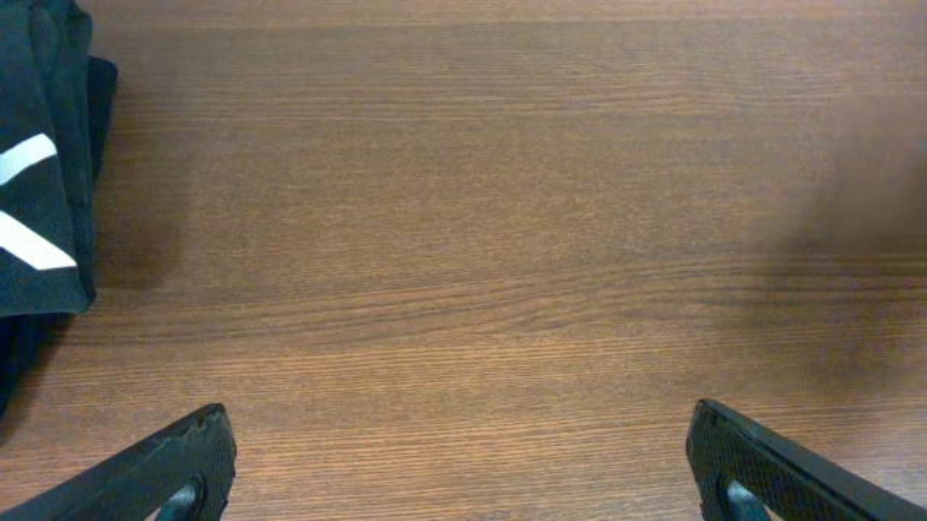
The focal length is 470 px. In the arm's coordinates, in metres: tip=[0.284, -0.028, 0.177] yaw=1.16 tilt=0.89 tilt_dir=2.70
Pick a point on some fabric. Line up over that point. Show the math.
Fabric: pixel (55, 81)
Going straight down, the gripper lands at: (450, 460)
Gap right in the picture ≈ -0.250 m
Gap up in the picture ≈ 0.210 m
Picture right, in the arm's axes = (cos(yaw), sin(yaw)) = (cos(1.16), sin(1.16)) = (0.399, 0.917)
Picture up, in the arm's axes = (-sin(yaw), cos(yaw)) = (-0.917, 0.399)
Move = gap right × picture right + gap up × picture up = -0.250 × (0.399, 0.917) + 0.210 × (-0.917, 0.399) = (-0.292, -0.145) m
New position = tip + move = (0.284, -0.028) + (-0.292, -0.145) = (-0.008, -0.173) m
Length of the move = √((-0.292)² + (-0.145)²) = 0.326 m
Lined up before moving (within 0.02 m)? 0.326 ≥ 0.02, so no
